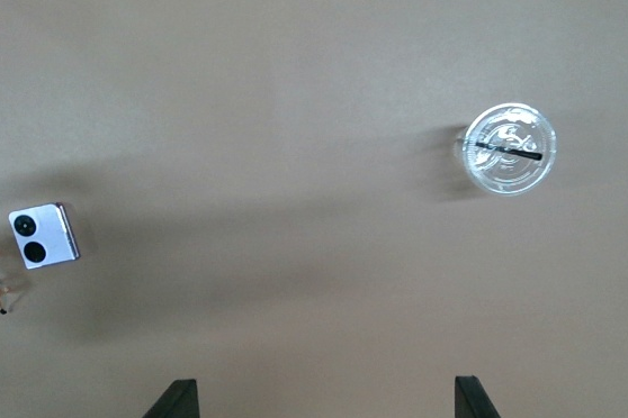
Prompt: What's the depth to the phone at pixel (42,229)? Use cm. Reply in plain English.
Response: The distance from the camera to the phone at pixel (42,229) is 61.3 centimetres.

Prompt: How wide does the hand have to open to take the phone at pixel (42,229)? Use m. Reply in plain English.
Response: A gripper closing on the phone at pixel (42,229) needs an opening of about 0.079 metres.

